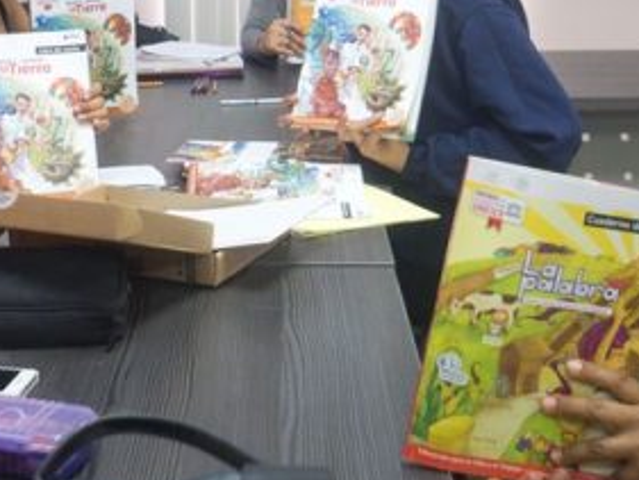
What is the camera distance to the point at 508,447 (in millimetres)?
1153

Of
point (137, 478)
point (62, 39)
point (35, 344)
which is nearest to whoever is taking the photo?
point (137, 478)

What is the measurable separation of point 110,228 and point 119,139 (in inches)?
46.5

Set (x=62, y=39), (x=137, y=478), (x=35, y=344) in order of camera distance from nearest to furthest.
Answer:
(x=137, y=478) < (x=35, y=344) < (x=62, y=39)

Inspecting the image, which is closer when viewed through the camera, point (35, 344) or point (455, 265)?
point (455, 265)

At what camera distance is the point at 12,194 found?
1.50m

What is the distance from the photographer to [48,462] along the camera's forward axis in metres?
0.83

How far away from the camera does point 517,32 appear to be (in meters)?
2.21

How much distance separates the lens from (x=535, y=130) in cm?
217

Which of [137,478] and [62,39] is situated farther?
[62,39]

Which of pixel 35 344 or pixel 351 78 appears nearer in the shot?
pixel 35 344

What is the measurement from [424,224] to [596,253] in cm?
125

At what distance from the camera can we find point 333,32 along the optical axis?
2203 millimetres

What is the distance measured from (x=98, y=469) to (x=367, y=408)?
31cm

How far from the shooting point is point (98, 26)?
270 centimetres

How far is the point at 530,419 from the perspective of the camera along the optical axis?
45.2 inches

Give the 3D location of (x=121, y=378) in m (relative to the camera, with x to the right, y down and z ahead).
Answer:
(-0.23, 0.16, 1.35)

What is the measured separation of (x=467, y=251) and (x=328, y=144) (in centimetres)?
133

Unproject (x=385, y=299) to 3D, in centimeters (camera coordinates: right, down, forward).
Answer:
(9, 8, 160)

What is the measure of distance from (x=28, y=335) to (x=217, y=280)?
0.30 meters

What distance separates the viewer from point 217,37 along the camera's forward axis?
4.82m

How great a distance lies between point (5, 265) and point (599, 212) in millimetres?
781

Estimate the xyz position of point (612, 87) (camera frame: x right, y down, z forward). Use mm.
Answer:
(860, -450, 3325)
